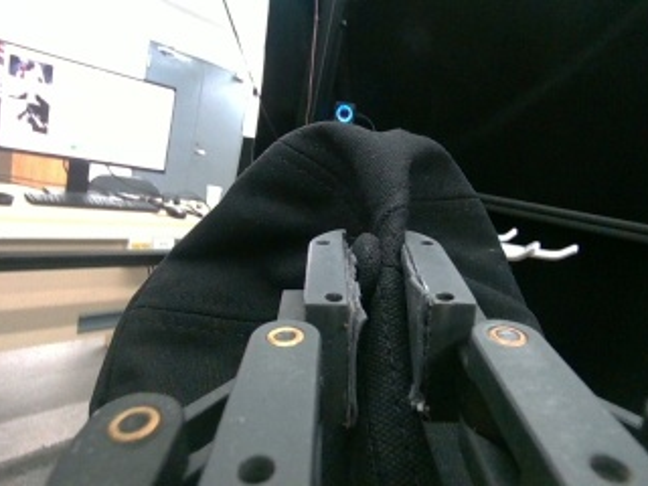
### Depth to point (94, 333), please. Measure in feet. Return JSON.
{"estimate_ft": 4.9}

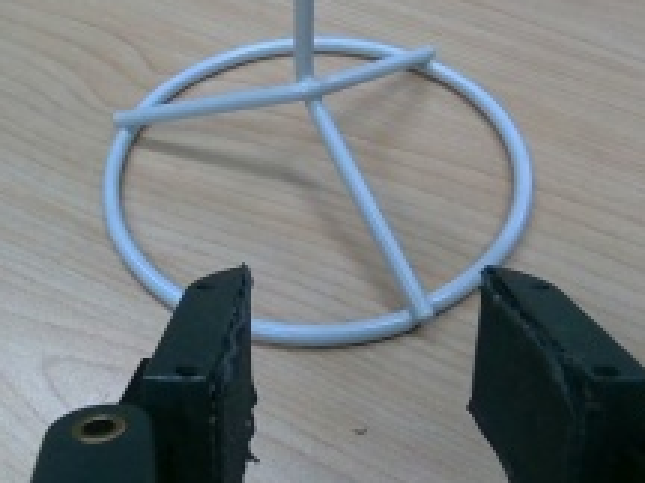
### Depth to point (536, 463), please. Measure in feet. Return JSON.
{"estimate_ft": 0.3}

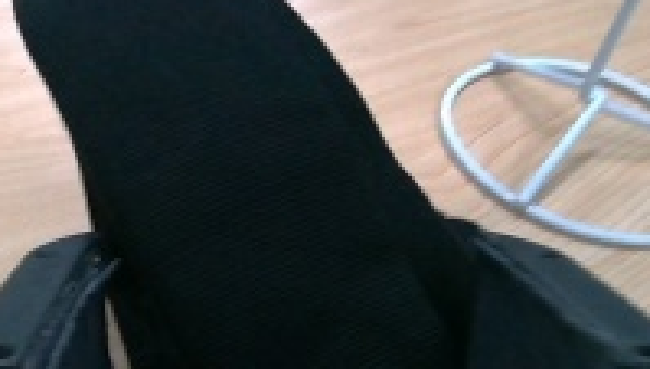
### Depth to point (481, 60), please. Measure in feet. Return JSON.
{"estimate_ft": 1.4}

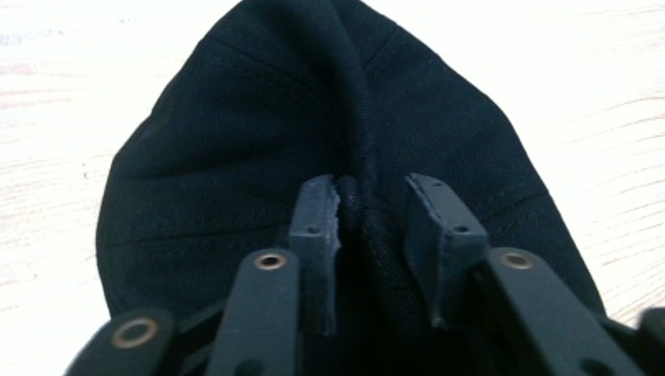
### Depth to point (505, 193), please. Measure in feet. Return JSON.
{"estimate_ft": 0.5}

